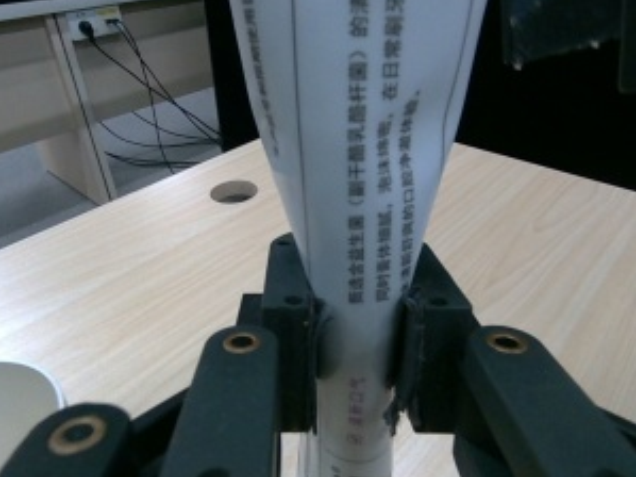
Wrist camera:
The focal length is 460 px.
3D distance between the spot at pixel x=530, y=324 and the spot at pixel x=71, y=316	32 cm
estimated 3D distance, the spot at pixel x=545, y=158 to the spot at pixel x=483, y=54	26 cm
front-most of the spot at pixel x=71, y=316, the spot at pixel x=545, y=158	The spot at pixel x=71, y=316
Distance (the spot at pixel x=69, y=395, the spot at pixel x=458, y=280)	28 cm
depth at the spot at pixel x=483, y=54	101 cm
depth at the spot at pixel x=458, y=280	35 cm
